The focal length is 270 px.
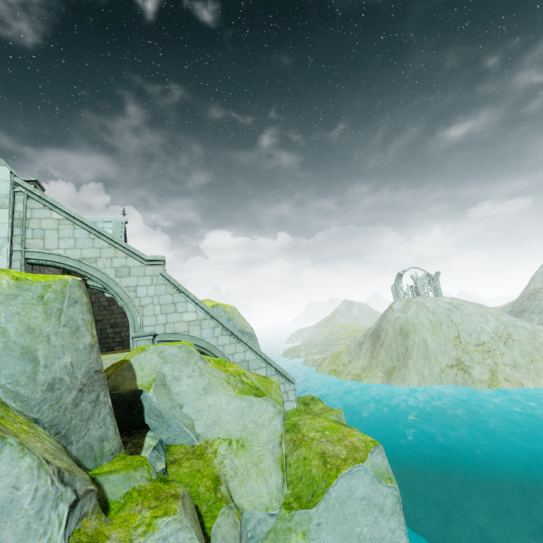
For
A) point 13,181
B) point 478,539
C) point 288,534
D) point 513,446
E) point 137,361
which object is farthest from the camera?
point 513,446

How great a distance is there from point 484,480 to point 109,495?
82.0ft

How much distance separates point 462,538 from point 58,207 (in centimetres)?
2816

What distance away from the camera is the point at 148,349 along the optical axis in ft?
27.1

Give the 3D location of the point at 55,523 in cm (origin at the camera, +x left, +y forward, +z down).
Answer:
(243, 305, 283)

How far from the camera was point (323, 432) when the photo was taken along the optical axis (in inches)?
328

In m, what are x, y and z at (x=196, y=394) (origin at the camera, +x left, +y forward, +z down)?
(2.19, 7.92, 3.60)

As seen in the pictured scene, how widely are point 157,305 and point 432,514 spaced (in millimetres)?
22978

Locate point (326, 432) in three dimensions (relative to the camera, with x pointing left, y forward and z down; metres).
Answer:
(-1.67, 8.30, 4.92)

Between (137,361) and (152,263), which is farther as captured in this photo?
(152,263)

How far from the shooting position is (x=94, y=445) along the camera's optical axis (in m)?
4.69

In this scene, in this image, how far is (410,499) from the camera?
64.1 feet

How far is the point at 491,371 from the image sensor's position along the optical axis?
24875 millimetres

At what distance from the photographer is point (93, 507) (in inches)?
140

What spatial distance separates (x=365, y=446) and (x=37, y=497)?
7.33m

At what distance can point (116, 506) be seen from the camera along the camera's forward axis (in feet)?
13.4

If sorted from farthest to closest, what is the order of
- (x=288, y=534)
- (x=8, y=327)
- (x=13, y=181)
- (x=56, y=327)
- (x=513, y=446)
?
1. (x=513, y=446)
2. (x=13, y=181)
3. (x=288, y=534)
4. (x=56, y=327)
5. (x=8, y=327)

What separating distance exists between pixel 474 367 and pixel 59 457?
104 feet

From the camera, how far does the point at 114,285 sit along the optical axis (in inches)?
396

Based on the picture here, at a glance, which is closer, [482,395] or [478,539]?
[478,539]

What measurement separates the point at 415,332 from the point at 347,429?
24.5 meters

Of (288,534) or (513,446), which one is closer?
(288,534)

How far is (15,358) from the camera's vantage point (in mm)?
3965
